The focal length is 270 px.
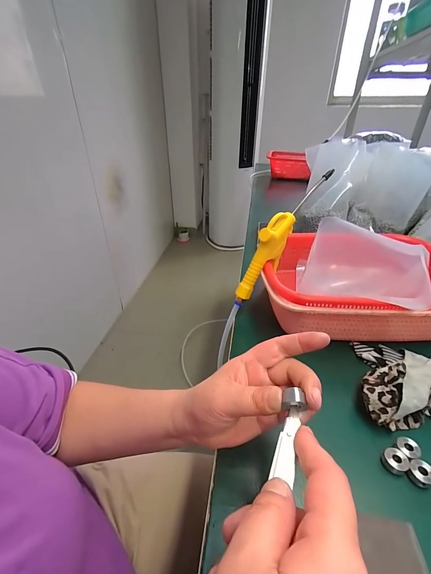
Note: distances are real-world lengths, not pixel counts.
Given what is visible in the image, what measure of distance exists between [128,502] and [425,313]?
18.26 inches

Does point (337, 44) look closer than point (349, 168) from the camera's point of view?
No

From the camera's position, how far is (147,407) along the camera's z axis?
0.271 m

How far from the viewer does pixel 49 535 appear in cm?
18.9

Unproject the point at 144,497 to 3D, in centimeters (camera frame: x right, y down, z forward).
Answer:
(-10.6, 31.6, 40.8)

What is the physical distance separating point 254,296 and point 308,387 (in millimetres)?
297

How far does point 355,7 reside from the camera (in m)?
1.484

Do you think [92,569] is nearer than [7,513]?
No

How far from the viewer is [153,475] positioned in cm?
43.2

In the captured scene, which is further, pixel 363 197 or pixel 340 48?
pixel 340 48

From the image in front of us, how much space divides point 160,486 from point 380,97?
257.0cm

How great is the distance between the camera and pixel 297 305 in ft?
1.092

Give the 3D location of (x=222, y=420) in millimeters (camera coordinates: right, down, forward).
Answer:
(5, 106, 217)

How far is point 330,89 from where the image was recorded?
70.97 inches

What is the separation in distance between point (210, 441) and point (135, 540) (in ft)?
0.817

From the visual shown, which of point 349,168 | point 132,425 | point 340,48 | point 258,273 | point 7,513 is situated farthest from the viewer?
point 340,48

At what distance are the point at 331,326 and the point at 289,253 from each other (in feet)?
0.608

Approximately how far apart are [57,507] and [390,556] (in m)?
0.239

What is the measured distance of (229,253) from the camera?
2.321m

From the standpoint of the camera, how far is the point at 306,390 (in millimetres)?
194

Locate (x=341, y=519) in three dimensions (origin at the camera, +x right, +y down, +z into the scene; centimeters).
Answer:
(5.4, 10.0, 11.7)

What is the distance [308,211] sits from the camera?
622mm

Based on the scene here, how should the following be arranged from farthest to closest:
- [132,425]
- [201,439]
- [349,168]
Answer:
[349,168] → [132,425] → [201,439]
